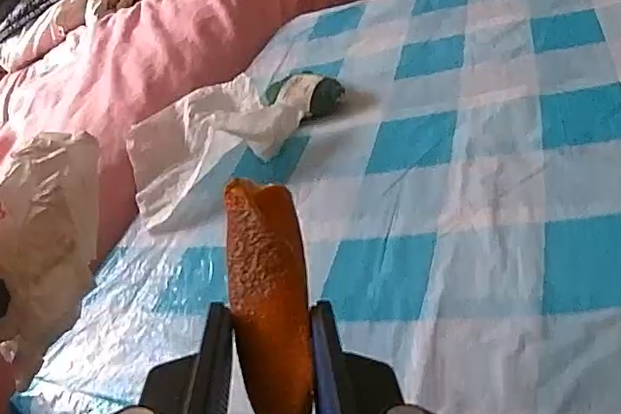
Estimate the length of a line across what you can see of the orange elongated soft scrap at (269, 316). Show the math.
True size ≈ 1.8 cm
Opposite edges: (232, 318), (308, 314)
Size in the image = √((308 − 232)² + (318 − 314)²) = 76 px
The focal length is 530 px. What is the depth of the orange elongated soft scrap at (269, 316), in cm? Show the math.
Distance = focal length × true size / size in the image = 530 × 1.8 / 76 = 12.6 cm
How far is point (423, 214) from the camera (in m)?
0.279
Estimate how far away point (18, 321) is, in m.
0.188
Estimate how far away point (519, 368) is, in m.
0.185
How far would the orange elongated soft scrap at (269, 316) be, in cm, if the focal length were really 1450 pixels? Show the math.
Distance = focal length × true size / size in the image = 1450 × 1.8 / 76 = 34.3 cm
